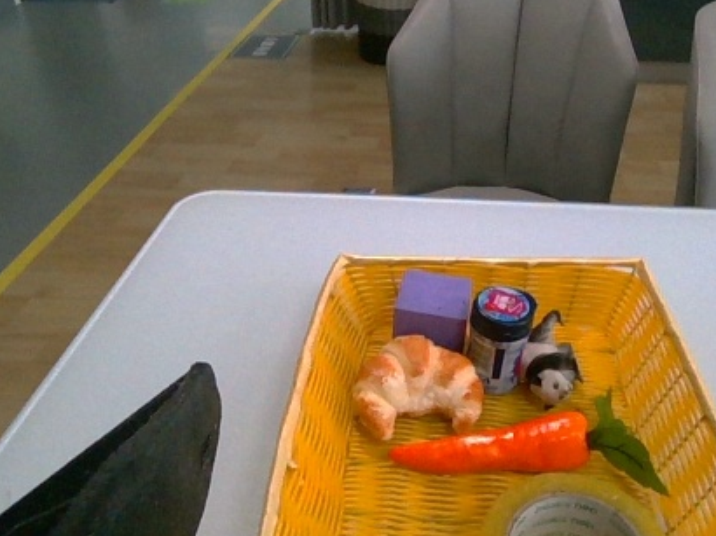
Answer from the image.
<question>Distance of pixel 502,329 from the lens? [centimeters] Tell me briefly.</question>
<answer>In camera coordinates, pixel 502,329 has a depth of 50.7 cm.</answer>
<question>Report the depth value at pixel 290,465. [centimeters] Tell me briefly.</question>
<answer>From where the picture was taken, pixel 290,465 is about 43.4 cm away.</answer>
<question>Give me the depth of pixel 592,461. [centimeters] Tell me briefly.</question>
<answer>The depth of pixel 592,461 is 49.0 cm.</answer>
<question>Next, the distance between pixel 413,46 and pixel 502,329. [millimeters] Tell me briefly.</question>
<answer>Pixel 502,329 lies at a distance from pixel 413,46 of about 829 mm.</answer>
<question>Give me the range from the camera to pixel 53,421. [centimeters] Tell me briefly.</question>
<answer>Measured from the camera, pixel 53,421 is 58.5 cm away.</answer>
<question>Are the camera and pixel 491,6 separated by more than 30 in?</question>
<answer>Yes</answer>
